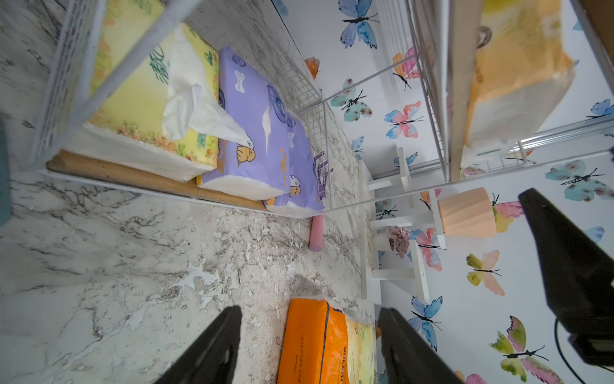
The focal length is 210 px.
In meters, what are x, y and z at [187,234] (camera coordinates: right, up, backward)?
(-0.126, -0.037, -0.222)

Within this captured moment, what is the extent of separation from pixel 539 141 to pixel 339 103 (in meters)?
0.66

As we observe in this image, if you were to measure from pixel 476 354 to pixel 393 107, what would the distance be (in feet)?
2.27

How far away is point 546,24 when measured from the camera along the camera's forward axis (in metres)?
0.10

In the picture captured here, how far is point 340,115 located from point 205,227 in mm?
609

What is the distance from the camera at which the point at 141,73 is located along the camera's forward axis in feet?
0.48

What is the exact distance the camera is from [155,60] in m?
0.16

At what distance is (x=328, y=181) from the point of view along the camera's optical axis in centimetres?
49.4

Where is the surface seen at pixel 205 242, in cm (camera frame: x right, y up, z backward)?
(-11.5, -4.9, -23.8)

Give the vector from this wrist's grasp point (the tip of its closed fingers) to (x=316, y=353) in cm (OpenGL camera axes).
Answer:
(0.9, -14.2, -18.6)

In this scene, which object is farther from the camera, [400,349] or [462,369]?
[462,369]

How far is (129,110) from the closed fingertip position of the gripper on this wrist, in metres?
0.16

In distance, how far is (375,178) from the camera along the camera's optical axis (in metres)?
0.96

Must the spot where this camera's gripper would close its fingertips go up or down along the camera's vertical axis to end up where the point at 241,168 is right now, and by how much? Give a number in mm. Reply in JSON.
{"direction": "up", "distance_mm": 74}

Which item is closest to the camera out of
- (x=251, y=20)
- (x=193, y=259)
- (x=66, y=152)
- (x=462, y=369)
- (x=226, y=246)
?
(x=66, y=152)

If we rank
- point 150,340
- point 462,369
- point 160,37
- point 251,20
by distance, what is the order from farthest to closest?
point 462,369 → point 251,20 → point 150,340 → point 160,37

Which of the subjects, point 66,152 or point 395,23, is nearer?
point 66,152

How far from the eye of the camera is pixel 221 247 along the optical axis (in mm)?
253

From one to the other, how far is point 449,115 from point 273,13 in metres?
0.48

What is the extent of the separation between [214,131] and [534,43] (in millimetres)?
207

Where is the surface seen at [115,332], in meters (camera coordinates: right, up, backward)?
(-0.147, -0.097, -0.163)

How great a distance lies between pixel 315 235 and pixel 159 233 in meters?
0.27

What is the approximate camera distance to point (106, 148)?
0.14m

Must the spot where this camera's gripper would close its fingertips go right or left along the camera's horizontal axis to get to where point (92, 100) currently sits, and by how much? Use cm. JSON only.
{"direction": "left", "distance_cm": 9.0}

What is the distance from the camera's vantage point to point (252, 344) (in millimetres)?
268

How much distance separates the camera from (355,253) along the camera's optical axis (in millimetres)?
624

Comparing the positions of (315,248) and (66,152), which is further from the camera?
(315,248)
